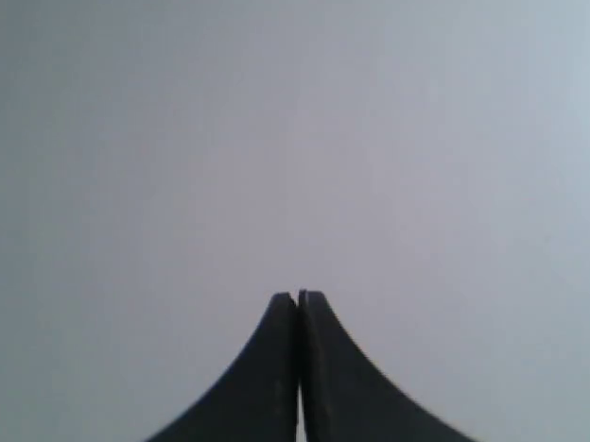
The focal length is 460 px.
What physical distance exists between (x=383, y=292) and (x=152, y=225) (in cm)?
28.6

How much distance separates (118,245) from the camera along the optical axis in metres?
0.562

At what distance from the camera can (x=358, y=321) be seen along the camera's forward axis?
0.558m

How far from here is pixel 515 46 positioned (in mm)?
526

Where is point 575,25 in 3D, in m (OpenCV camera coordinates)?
(0.314, -0.219, 0.520)

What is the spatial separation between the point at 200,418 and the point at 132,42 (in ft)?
1.838

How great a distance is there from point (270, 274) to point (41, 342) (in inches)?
11.40

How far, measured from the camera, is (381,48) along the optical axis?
0.532 metres

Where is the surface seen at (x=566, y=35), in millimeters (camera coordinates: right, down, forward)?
(305, -209, 522)

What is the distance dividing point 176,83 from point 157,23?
0.073m

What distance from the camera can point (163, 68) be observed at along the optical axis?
54.4 centimetres

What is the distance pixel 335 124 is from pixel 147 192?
237mm

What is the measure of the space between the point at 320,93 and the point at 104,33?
0.263 m

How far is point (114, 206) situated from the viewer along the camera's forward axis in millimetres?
559

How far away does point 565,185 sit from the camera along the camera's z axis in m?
0.536

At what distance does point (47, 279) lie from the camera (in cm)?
56.8

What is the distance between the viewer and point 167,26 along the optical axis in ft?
1.769

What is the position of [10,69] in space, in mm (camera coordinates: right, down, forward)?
(-338, -181, 551)
